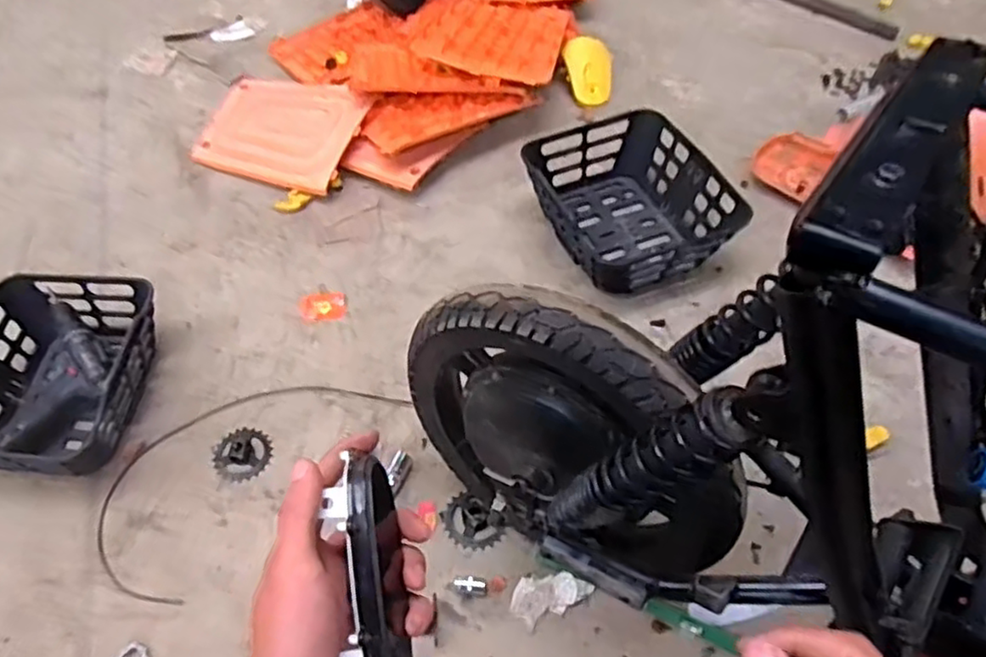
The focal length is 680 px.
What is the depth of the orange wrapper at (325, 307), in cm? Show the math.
Endpoints: (298, 308), (347, 305)
Actual size ≈ 8.1 cm
Size in the image = √((347 − 298)² + (308 − 305)²) = 49 px
Distance = focal length × actual size / size in the image = 680 × 8.1 / 49 = 112.4 cm
